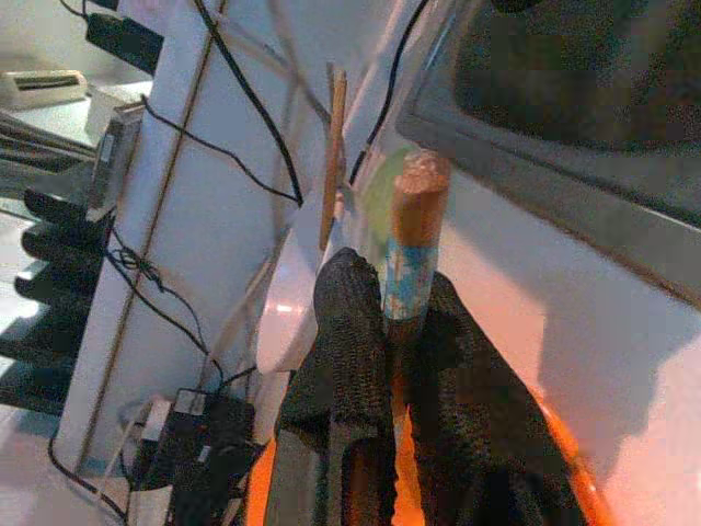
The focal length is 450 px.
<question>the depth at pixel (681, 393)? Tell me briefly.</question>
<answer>About 13.0 cm.</answer>
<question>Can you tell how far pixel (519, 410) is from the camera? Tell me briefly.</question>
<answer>The camera is 6.2 cm from pixel (519, 410).</answer>
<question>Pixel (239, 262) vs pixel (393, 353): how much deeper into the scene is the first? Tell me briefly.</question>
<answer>46.7 cm farther.</answer>
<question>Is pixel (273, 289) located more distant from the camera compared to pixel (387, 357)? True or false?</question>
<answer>true</answer>
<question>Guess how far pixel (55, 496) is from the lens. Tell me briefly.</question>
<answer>Around 59.0 cm.</answer>
